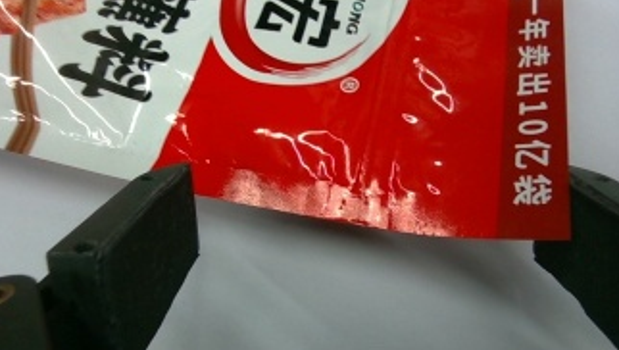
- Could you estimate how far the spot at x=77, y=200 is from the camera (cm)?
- 12.6cm
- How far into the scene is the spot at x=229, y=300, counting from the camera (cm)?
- 11.2cm
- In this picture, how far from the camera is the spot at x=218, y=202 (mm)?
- 121mm
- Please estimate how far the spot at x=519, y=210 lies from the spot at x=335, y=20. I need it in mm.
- 78mm
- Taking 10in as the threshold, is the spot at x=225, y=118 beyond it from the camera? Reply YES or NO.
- NO
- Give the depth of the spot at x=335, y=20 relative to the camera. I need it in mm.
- 128mm
